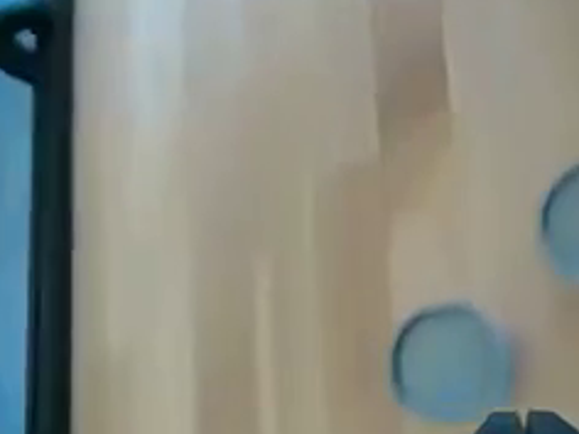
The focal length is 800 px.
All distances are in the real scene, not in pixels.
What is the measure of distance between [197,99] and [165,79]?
3.4 cm

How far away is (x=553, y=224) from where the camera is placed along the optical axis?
394 mm

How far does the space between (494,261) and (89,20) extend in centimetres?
37.7

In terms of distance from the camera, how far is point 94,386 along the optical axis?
559mm

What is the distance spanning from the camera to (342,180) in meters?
0.504

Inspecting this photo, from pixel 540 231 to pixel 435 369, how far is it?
9.2 centimetres

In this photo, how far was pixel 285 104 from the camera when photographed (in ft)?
1.779

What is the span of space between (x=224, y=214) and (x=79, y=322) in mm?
131

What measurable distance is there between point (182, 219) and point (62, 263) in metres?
0.098

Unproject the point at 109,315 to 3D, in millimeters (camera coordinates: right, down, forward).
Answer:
(-120, 68, 569)

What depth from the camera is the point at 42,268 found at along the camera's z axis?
590 mm

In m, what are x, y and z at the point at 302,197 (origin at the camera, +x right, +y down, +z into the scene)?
(0.011, -0.012, 0.516)

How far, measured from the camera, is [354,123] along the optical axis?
51.1cm

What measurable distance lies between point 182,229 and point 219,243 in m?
0.032

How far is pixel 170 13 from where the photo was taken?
61.5 cm

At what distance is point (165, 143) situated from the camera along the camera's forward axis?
58.4 cm

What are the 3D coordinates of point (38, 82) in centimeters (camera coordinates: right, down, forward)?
(-18.1, -9.7, 64.9)

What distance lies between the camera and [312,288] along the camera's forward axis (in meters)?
0.494

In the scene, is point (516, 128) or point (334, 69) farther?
point (334, 69)
